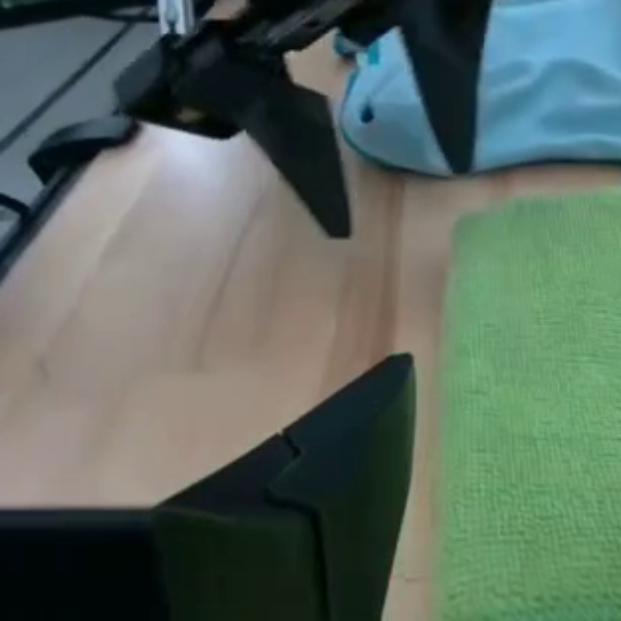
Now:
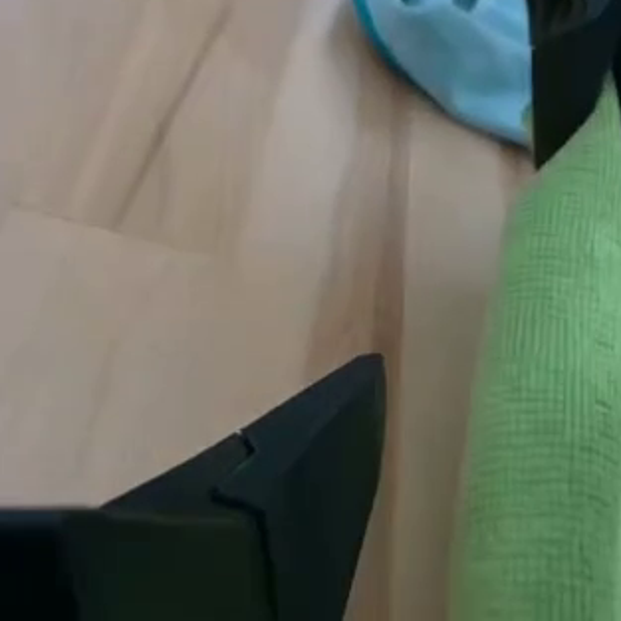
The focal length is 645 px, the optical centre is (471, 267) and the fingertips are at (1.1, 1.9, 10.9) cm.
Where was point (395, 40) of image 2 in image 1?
[373, 147]
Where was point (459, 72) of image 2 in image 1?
[427, 144]
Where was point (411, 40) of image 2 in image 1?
[380, 141]
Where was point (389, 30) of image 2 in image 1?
[364, 142]
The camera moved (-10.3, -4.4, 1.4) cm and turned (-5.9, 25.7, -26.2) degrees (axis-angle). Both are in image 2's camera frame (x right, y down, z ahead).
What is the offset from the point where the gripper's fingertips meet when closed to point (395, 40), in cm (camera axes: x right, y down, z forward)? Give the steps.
Same point in image 1: (373, 147)
Lens distortion: small
Without the rotation = (373, 147) rotated by (5.9, -25.7, 26.2) degrees = (135, -61)
Parallax in x = 135 - 395 = -260 px
Pixels from centre = 135 - 471 = -336 px
Depth = (focal length * move right - pixels from centre * move ahead) / parallax = (645 * (-10.3) - (-336) * 1.4) / (-260) = (-6643.5 - (-470.4)) / (-260) = -6173.1 / (-260) = 23.7 cm
Right of the camera = (x - centre x) * depth / focal length = (395 - 471) * 23.7 / 645 = -2.8 cm
Down from the camera = (y - centre y) * depth / focal length = (40 - 267) * 23.7 / 645 = -8.3 cm
Offset = (right, down, depth) - fingertips = (-2.8, -8.3, 23.7) - (1.1, 1.9, 10.9) = (-3.9, -10.2, 12.8) cm
Between the fingers? no
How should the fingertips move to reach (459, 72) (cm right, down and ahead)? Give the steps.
Same point in image 1: (427, 144)
Lens distortion: small
Without the rotation = (427, 144) rotated by (5.9, -25.7, 26.2) degrees = (200, -25)
Parallax in x = 200 - 459 = -259 px
Pixels from centre = 200 - 471 = -271 px
Depth = (focal length * move right - pixels from centre * move ahead) / parallax = (645 * (-10.3) - (-271) * 1.4) / (-259) = (-6643.5 - (-379.4)) / (-259) = -6264.1 / (-259) = 24.2 cm
Right of the camera = (x - centre x) * depth / focal length = (459 - 471) * 24.2 / 645 = -0.5 cm
Down from the camera = (y - centre y) * depth / focal length = (72 - 267) * 24.2 / 645 = -7.3 cm
Offset = (right, down, depth) - fingertips = (-0.5, -7.3, 24.2) - (1.1, 1.9, 10.9) = (-1.6, -9.2, 13.3) cm
Between the fingers? no
